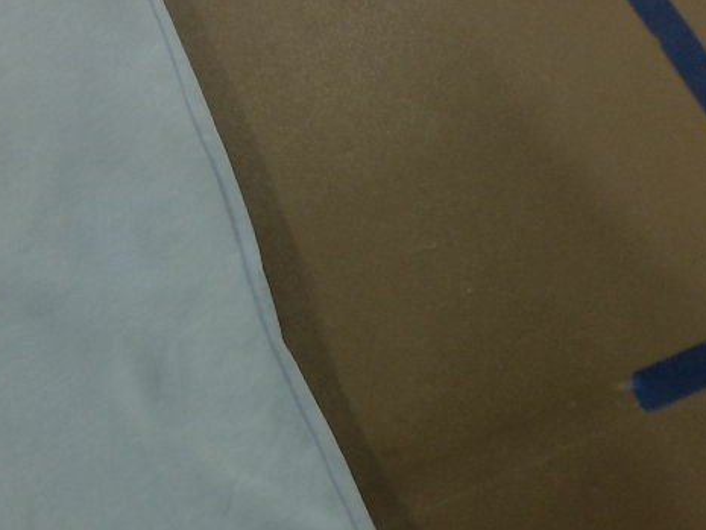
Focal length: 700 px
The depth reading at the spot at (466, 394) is 184 millimeters.
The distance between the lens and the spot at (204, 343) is 191 millimeters.
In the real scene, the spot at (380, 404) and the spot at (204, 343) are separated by 51 millimeters, point to point.
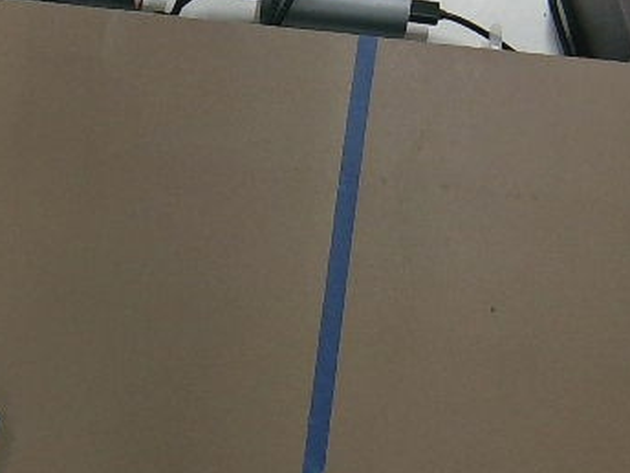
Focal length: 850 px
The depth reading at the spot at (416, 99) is 446 millimeters.
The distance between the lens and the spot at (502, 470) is 408 millimeters.
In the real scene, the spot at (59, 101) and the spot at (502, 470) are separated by 285 millimeters, point to point.
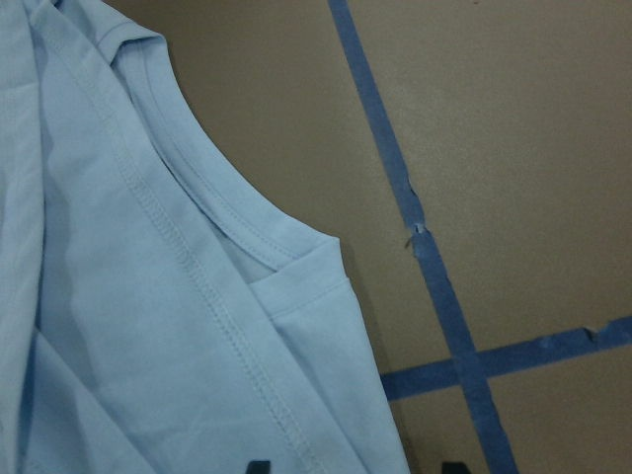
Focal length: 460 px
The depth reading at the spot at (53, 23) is 268 millimeters.
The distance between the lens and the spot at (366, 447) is 162 millimeters.
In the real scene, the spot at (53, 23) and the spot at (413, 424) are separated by 290 millimeters, point to point.
